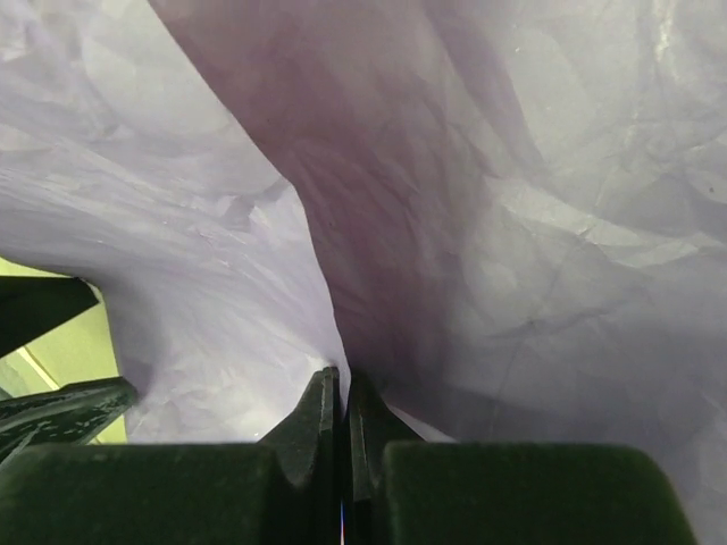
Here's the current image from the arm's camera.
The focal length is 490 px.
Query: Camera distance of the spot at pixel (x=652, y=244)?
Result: Approximately 8.9 cm.
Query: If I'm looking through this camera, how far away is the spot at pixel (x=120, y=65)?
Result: Approximately 14.8 cm.
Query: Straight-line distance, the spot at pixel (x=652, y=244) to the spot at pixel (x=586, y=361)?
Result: Roughly 2.9 cm.
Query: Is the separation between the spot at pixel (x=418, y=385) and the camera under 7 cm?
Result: no
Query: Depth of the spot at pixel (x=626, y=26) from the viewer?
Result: Somewhere near 7.9 cm.
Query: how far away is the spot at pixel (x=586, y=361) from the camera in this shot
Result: About 10.5 cm.
